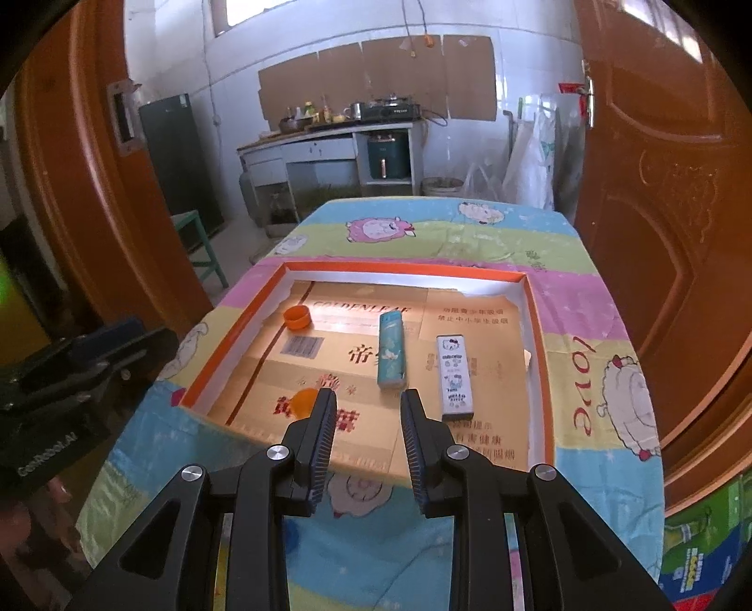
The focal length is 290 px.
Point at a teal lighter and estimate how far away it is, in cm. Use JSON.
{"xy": [390, 376], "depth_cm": 23.5}
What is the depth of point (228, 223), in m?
2.56
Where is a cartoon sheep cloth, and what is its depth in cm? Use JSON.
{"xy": [364, 230], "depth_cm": 48.4}
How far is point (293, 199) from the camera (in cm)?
183.5
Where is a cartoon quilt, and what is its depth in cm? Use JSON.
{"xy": [364, 552], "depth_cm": 14.6}
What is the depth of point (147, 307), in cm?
27.4
